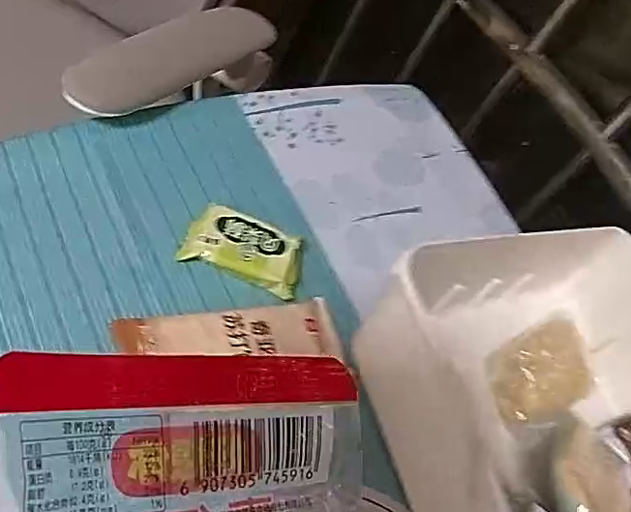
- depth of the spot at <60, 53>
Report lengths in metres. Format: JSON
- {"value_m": 0.703}
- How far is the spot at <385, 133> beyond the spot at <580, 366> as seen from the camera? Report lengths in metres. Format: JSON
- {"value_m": 0.097}
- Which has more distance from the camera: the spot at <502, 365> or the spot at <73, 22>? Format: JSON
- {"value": "spot at <73, 22>"}
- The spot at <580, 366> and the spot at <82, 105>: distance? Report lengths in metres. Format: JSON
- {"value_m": 0.392}
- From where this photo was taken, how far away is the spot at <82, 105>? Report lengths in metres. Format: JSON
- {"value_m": 0.373}
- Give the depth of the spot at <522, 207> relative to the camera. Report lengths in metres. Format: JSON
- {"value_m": 0.665}
